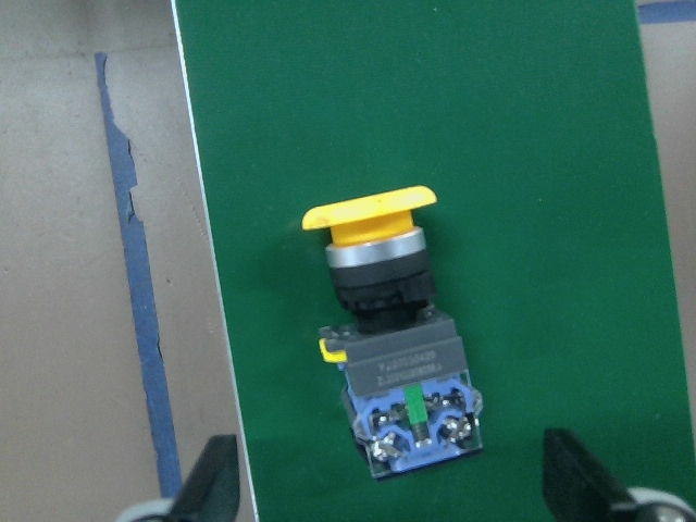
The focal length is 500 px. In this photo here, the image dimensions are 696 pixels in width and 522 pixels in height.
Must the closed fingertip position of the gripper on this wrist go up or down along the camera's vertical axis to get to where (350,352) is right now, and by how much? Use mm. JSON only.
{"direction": "up", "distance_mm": 34}

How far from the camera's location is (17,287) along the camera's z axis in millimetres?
218

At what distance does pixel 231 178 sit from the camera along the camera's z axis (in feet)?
0.503

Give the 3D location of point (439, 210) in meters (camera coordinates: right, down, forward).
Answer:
(0.027, -0.015, 0.160)

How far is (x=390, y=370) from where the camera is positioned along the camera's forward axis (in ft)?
0.447

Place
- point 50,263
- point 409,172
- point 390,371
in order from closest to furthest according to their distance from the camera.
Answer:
point 390,371 → point 409,172 → point 50,263

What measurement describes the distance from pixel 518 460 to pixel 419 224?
0.083 metres

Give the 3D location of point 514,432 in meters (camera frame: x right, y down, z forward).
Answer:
(0.052, 0.057, 0.163)

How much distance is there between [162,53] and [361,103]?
116 millimetres

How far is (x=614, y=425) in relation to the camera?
0.545 ft

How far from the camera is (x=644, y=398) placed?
0.167 meters

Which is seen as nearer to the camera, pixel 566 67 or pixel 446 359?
pixel 446 359

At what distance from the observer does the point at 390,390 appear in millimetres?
137

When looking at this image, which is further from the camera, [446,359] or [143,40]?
[143,40]

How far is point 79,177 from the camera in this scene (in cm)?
21.9

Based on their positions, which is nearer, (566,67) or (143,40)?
(566,67)

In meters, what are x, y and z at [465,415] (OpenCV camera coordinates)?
(0.031, 0.044, 0.141)

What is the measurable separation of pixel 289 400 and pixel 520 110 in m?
0.118

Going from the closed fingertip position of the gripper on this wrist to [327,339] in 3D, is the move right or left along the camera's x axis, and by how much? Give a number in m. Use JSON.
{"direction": "left", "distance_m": 0.019}

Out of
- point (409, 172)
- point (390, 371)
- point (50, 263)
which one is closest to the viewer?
point (390, 371)

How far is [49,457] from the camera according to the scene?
0.723ft

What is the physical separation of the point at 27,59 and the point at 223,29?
12.1cm

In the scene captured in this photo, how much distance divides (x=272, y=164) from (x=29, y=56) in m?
0.144

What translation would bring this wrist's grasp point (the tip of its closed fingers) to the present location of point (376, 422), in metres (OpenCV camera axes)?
(-0.005, -0.015, -0.021)

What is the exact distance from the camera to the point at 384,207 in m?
0.138

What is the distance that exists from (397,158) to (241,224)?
0.173ft

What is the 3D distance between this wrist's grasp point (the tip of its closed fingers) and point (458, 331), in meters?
0.043
